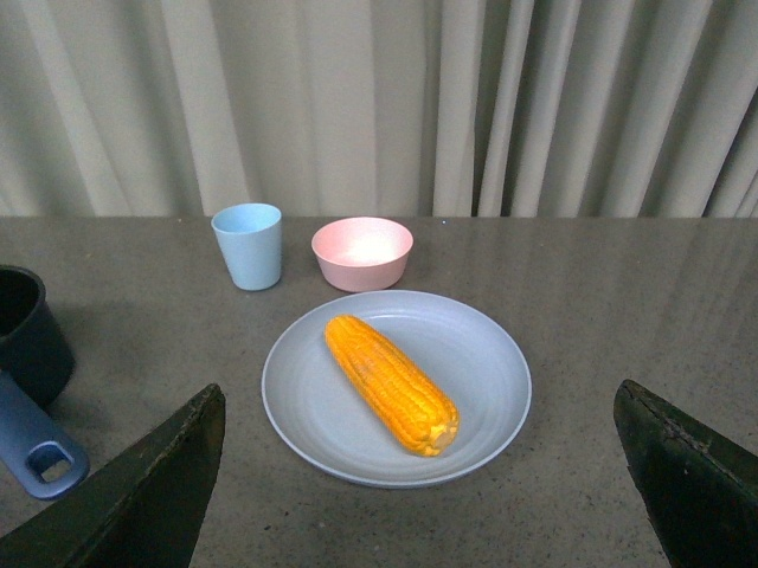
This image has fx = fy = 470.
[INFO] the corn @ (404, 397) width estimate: 48mm
